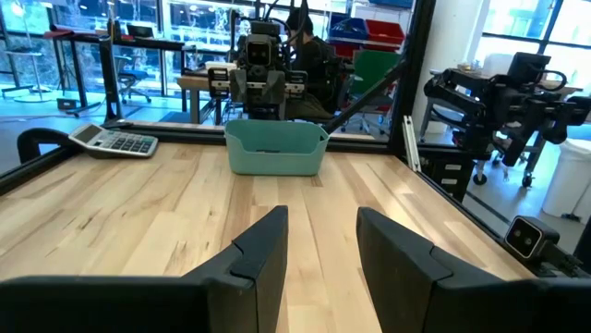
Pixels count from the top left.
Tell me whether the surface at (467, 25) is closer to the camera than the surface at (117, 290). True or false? false
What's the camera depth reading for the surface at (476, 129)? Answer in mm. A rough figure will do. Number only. 829
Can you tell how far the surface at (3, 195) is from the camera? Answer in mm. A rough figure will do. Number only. 431
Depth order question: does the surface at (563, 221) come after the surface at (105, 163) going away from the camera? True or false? true
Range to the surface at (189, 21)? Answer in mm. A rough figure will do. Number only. 3501
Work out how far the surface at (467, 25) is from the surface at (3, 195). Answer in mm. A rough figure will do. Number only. 4373
